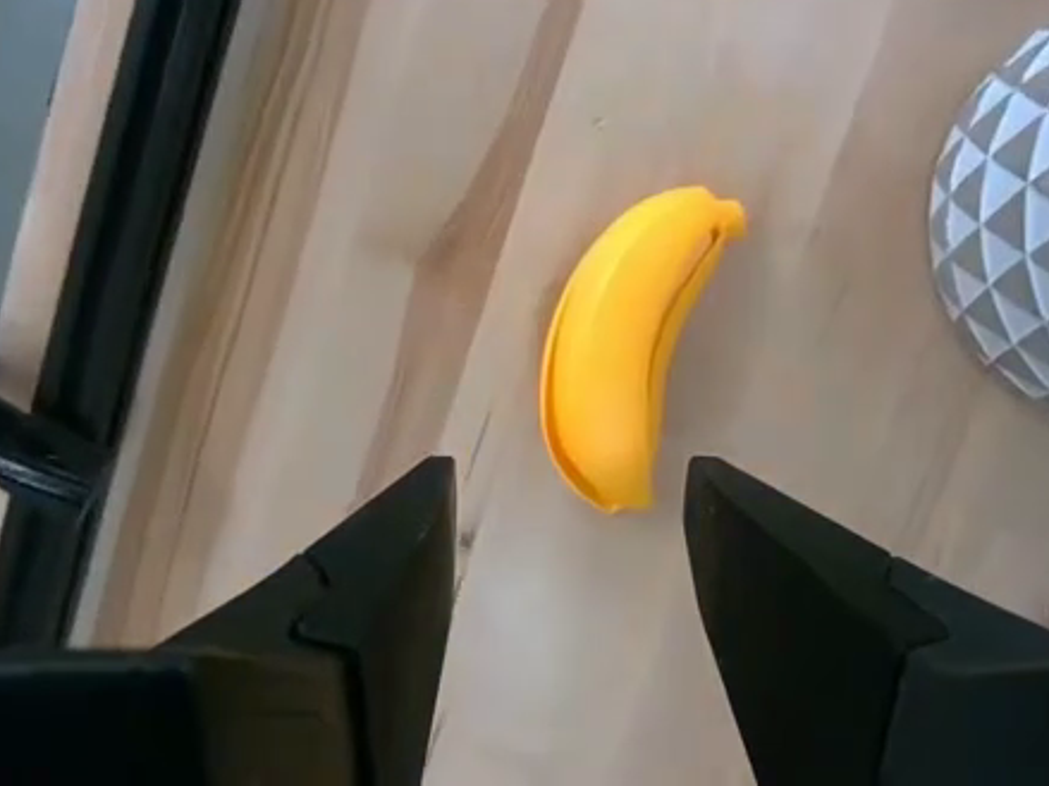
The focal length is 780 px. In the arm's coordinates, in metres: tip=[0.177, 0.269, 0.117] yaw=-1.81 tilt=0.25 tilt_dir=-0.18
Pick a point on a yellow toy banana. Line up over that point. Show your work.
Yellow toy banana: pixel (627, 354)
Where the gripper would land: (559, 394)
Gap right in the picture ≈ 0.018 m
Gap up in the picture ≈ 0.012 m
Picture right, in the arm's axes = (cos(yaw), sin(yaw)) = (cos(-1.81), sin(-1.81)) = (-0.237, -0.972)
Picture up, in the arm's axes = (-sin(yaw), cos(yaw)) = (0.972, -0.237)
Move = gap right · picture right + gap up · picture up = 0.018 · (-0.237, -0.972) + 0.012 · (0.972, -0.237) = (0.007, -0.020) m
Goal = tip + move = (0.177, 0.269) + (0.007, -0.020) = (0.184, 0.249) m
Length of the move = √(0.007² + (-0.020)²) = 0.021 m
Lined up to begin with (within 0.02 m)? 0.021 ≥ 0.02, so no
